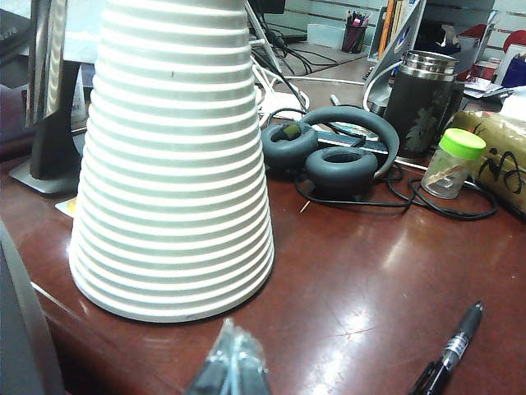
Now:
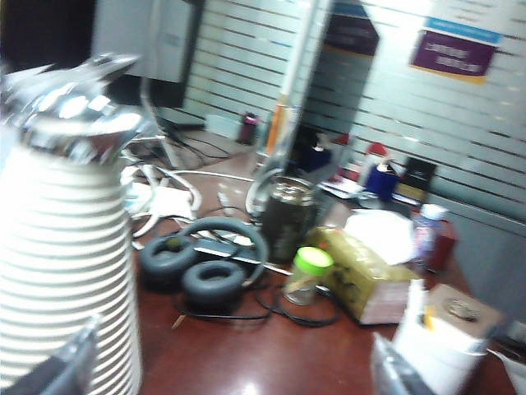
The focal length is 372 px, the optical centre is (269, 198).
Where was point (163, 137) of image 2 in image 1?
[266, 41]
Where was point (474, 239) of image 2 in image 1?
out of view
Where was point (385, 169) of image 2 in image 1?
out of view
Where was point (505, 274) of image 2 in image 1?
out of view
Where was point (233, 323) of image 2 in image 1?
[366, 212]
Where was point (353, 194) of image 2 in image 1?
[491, 92]
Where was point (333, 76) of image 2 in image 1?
out of view
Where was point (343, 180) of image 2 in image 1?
[476, 80]
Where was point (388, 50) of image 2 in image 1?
out of view
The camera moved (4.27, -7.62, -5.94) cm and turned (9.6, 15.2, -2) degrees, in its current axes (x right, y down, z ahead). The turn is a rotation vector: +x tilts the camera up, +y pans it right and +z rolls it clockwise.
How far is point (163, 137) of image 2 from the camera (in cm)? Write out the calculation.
Match in image 1: (266, 41)
Lens distortion: small
With the camera's turn undone = (266, 41) rotated by (-9.6, -15.2, 2) degrees = (172, 105)
Disparity in y = 105 − 137 = -32 px
Pixels from centre = 105 − 198 = -93 px
Depth = (focal length × move down − pixels from centre × move ahead) ÷ disparity = (372 × (-7.62) − (-93) × (-5.94)) ÷ (-32) = (-2834.64 − 552.42) ÷ (-32) = -3387.06 ÷ (-32) = 105.8 cm
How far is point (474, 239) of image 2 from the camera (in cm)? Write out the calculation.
Match in image 1: out of view, so can't triangulate
Estimated depth ≈ 164.0 cm
